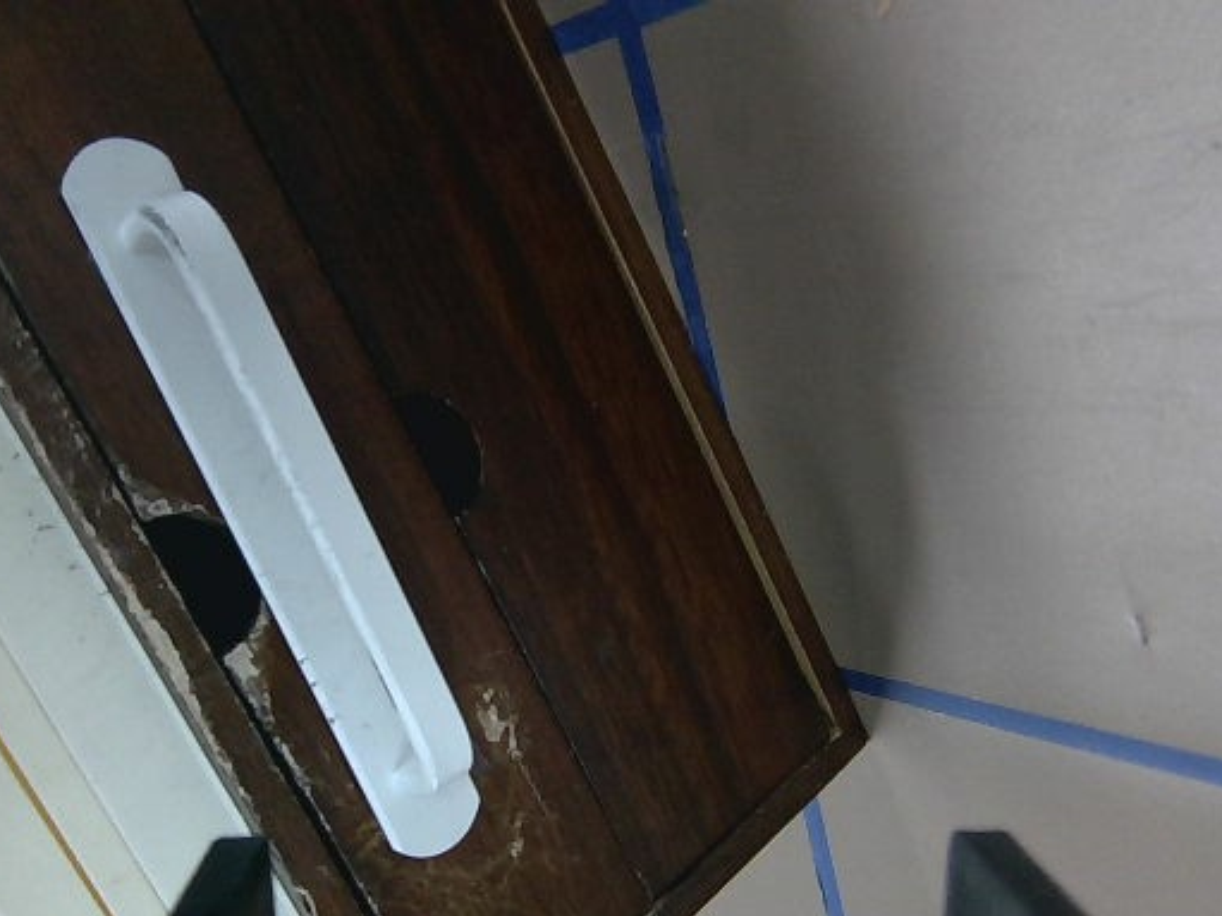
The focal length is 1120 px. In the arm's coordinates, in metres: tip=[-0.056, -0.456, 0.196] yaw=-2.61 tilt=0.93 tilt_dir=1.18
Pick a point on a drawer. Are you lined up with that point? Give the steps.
Drawer: pixel (402, 168)
Where the gripper would land if it went straight down: (1210, 338)
Error right in the picture ≈ -0.200 m
Error up in the picture ≈ 0.009 m
Picture right, in the arm's axes = (cos(yaw), sin(yaw)) = (cos(-2.61), sin(-2.61)) = (-0.862, -0.507)
Picture up, in the arm's axes = (-sin(yaw), cos(yaw)) = (0.507, -0.862)
Move = error right × picture right + error up × picture up = -0.200 × (-0.862, -0.507) + 0.009 × (0.507, -0.862) = (0.177, 0.094) m
New position = tip + move = (-0.056, -0.456) + (0.177, 0.094) = (0.121, -0.362) m
Length of the move = √(0.177² + 0.094²) = 0.200 m
Lined up (within 0.02 m)? 0.200 ≥ 0.02, so no
